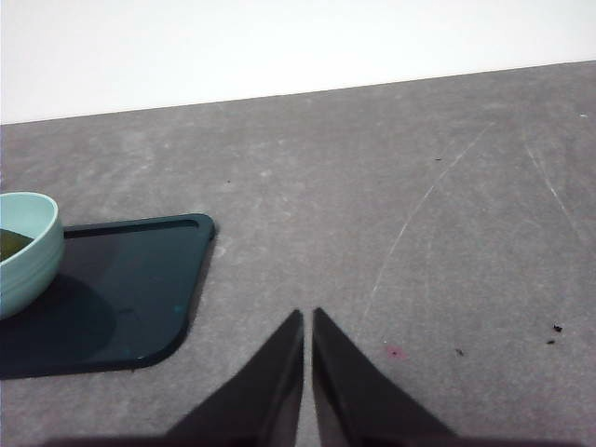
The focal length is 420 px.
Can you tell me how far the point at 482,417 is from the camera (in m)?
0.210

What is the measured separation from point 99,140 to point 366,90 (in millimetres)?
398

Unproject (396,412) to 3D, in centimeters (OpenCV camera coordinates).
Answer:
(1.5, 3.2, 7.2)

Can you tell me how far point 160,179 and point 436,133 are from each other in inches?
12.65

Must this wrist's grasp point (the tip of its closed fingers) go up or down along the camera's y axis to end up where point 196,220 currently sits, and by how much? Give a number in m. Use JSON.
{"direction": "up", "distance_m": 0.031}

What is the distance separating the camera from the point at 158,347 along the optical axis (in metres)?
0.260

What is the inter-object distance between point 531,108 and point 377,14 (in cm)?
25.5

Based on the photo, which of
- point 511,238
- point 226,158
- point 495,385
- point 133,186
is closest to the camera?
point 495,385

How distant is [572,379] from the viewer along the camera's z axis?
222 mm

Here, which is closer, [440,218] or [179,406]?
[179,406]

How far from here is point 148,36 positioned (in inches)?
24.69

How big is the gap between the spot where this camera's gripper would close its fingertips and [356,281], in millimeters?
182

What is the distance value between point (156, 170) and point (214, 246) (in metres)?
0.184

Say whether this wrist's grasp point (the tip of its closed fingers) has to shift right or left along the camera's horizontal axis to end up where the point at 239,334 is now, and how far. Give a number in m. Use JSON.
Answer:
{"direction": "left", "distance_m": 0.043}

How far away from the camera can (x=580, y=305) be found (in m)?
0.262

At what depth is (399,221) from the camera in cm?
35.6

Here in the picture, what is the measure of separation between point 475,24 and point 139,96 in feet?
1.729

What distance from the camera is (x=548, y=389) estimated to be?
0.717 ft

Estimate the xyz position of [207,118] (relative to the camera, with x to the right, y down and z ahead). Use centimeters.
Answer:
(-14.5, -15.3, 62.1)

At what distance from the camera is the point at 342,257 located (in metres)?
0.324

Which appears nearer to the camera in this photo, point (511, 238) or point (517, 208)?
point (511, 238)

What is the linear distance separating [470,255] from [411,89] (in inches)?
15.55

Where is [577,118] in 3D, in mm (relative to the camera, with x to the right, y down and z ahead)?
(317, -121, 491)

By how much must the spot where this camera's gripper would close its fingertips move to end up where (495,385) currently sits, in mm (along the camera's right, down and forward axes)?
(100, 57, 100)

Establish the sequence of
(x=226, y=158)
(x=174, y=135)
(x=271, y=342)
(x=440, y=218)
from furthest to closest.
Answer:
(x=174, y=135)
(x=226, y=158)
(x=440, y=218)
(x=271, y=342)

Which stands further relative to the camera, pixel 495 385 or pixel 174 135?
pixel 174 135

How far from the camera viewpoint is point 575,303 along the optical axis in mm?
264
